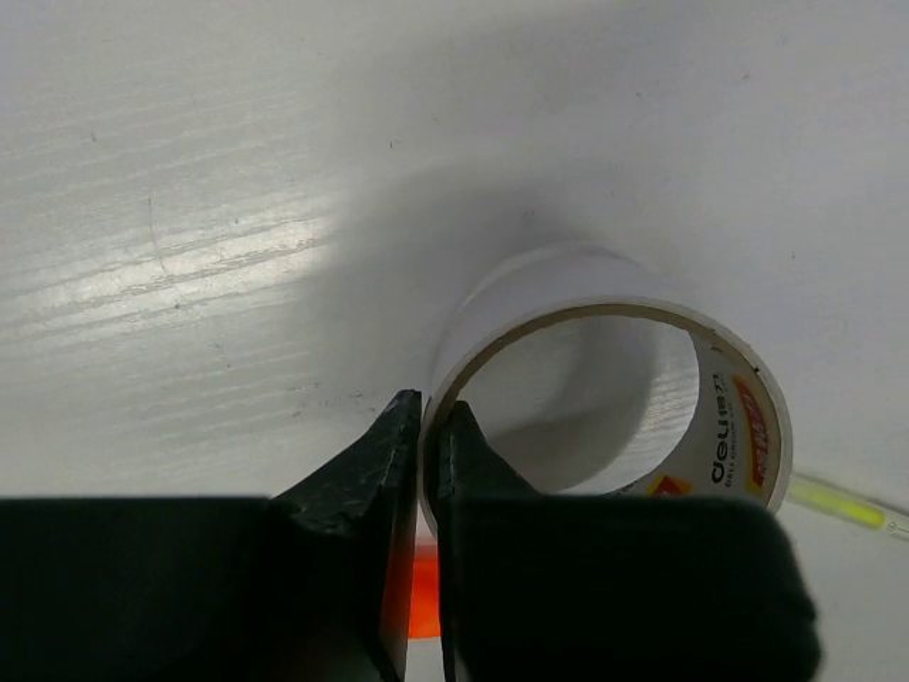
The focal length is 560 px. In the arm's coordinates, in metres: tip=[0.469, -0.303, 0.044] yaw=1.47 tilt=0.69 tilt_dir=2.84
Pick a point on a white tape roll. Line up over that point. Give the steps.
White tape roll: at (733, 453)
Going straight down, the gripper lands at: (423, 384)
Gap right in the picture ≈ 0.082 m
Gap up in the picture ≈ -0.013 m
Picture right, in the arm's axes = (cos(yaw), sin(yaw)) = (cos(1.47), sin(1.47)) = (0.101, 0.995)
Picture up, in the arm's axes = (-sin(yaw), cos(yaw)) = (-0.995, 0.101)
Move = gap right × picture right + gap up × picture up = 0.082 × (0.101, 0.995) + (-0.013) × (-0.995, 0.101) = (0.021, 0.080) m
New position = tip + move = (0.469, -0.303) + (0.021, 0.080) = (0.490, -0.223) m
Distance to move = √(0.021² + 0.080²) = 0.083 m
Lined up already (within 0.02 m)? 0.083 ≥ 0.02, so no
